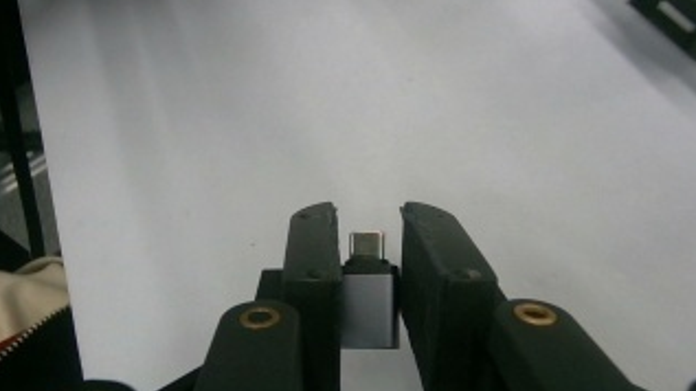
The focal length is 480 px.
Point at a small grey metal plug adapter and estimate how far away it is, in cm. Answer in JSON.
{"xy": [369, 273], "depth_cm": 9.6}
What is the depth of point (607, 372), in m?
0.060
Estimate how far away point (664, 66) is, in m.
0.131
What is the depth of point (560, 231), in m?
0.124
